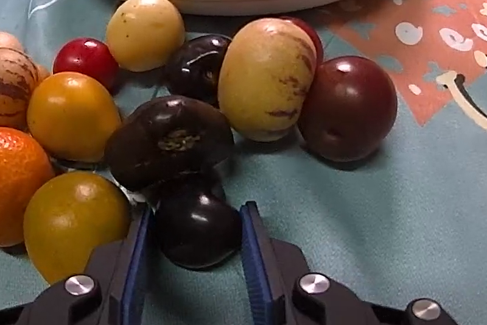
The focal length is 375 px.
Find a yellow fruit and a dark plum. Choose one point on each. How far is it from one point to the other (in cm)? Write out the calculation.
Yellow fruit: at (76, 224), depth: about 10.7 cm
Dark plum: at (198, 230), depth: about 11.3 cm
Difference in the image plane: about 3.7 cm
Depth difference = 11.3 - 10.7 = 0.6 cm
Distance = sqrt(difference in the image plane^2 + depth difference^2) = sqrt(3.7^2 + 0.6^2) = 3.7 cm
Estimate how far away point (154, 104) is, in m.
0.120
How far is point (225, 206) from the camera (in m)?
0.119
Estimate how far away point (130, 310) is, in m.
0.076
